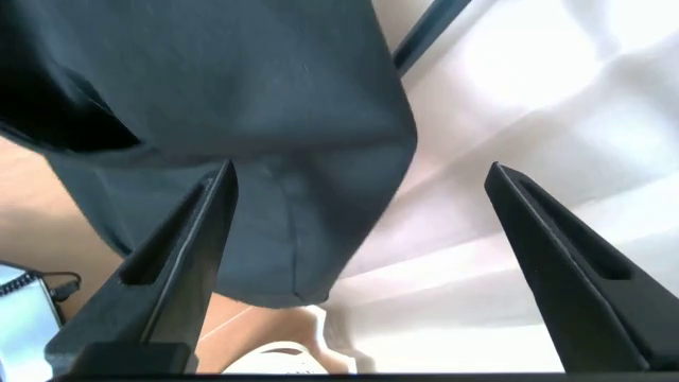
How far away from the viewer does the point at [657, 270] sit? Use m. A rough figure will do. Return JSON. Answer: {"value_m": 0.38}
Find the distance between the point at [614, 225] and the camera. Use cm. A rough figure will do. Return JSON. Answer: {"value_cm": 40}
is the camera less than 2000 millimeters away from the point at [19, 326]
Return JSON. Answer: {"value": true}
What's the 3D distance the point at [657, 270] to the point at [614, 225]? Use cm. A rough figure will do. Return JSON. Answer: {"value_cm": 6}
